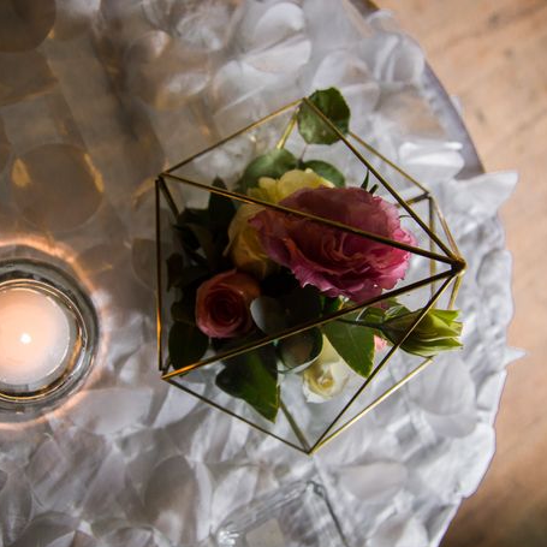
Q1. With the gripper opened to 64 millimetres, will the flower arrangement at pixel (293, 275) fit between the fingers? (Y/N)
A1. N

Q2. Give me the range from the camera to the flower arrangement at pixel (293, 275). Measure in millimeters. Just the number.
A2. 356

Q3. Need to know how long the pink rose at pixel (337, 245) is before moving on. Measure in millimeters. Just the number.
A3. 50

